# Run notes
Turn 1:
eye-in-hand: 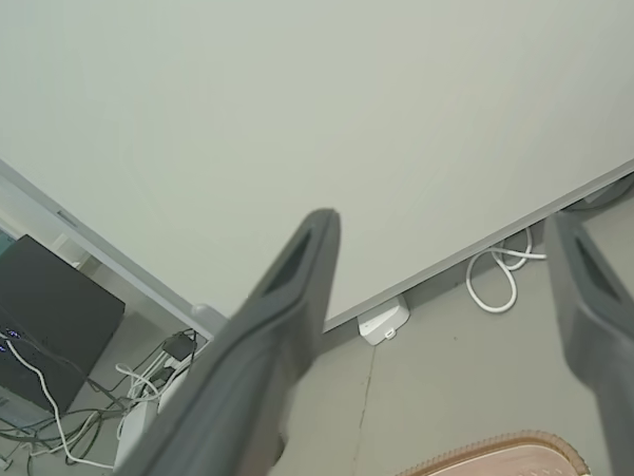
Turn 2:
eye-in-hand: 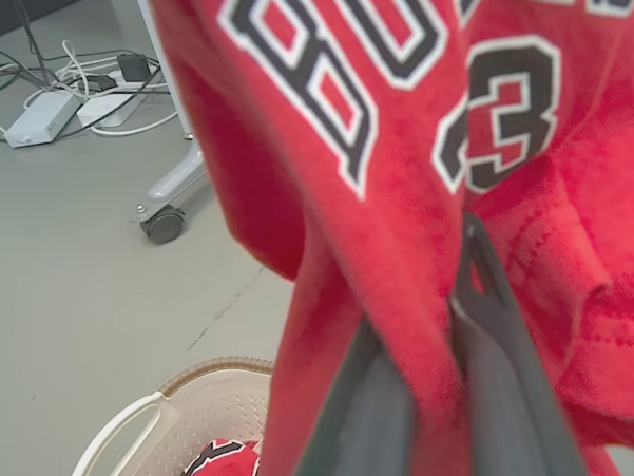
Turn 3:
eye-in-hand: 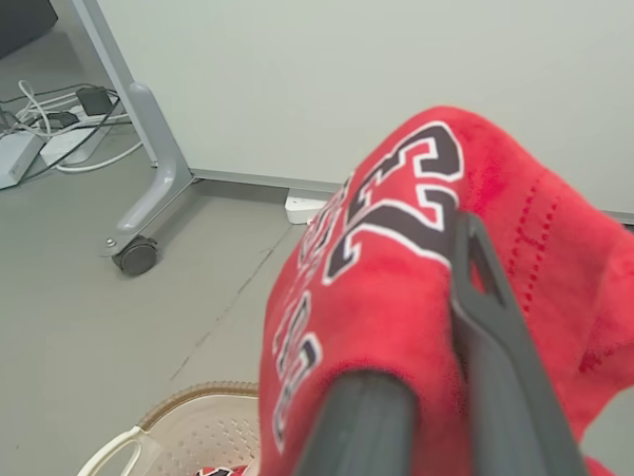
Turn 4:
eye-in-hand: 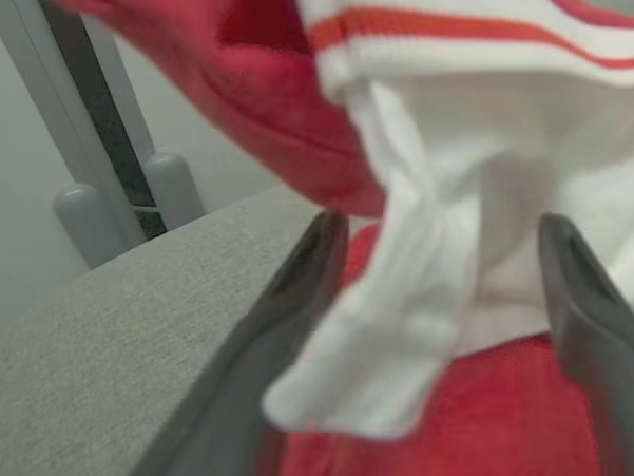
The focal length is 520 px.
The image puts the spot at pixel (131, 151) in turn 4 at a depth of 53 cm.
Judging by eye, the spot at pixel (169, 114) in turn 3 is 89 cm from the camera.
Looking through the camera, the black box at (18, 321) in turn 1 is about 196 cm away.
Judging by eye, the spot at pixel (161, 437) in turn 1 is 7 cm from the camera.
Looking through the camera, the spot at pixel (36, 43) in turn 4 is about 45 cm away.
